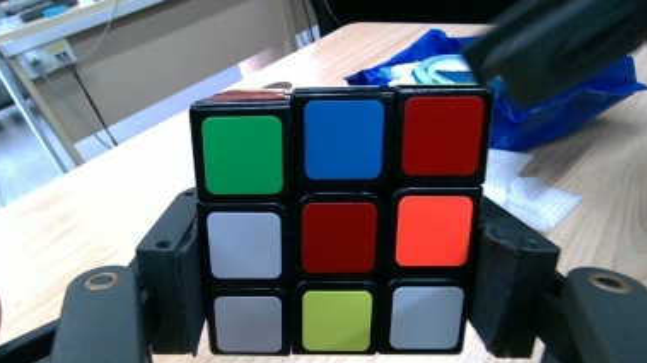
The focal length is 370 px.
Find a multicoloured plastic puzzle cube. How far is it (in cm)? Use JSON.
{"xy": [340, 169], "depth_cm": 7.9}
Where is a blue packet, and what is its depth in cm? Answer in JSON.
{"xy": [526, 126], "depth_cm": 25.0}
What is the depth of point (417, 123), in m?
0.08
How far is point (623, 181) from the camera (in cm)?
22.4
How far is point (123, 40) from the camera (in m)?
1.40
